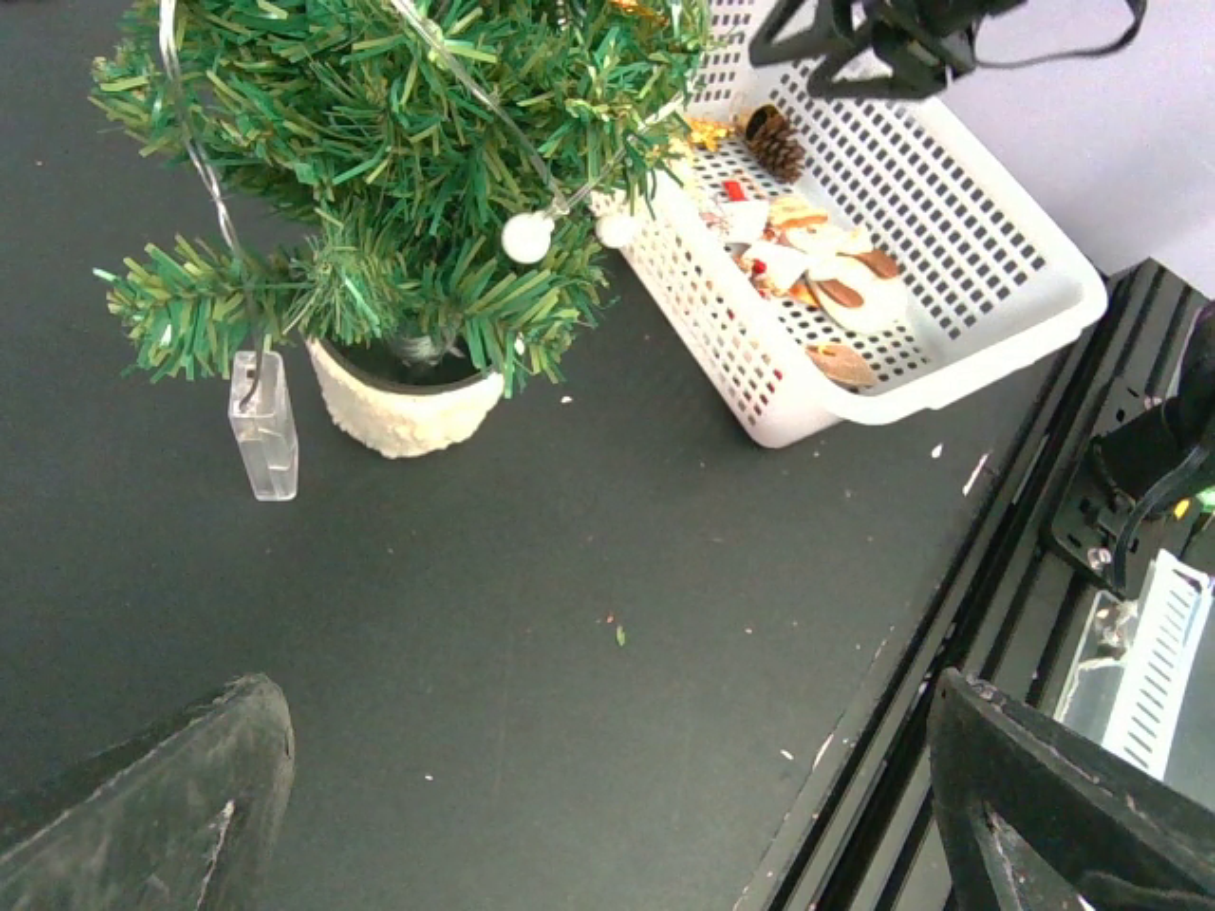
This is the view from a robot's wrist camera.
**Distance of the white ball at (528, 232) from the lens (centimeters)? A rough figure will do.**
The white ball at (528, 232) sits about 23 centimeters away.

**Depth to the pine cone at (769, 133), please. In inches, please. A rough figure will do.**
The depth is 22 inches.

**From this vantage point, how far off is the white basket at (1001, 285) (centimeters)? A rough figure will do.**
That's 50 centimeters.

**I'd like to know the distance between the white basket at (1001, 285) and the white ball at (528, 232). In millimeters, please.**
approx 395 millimeters

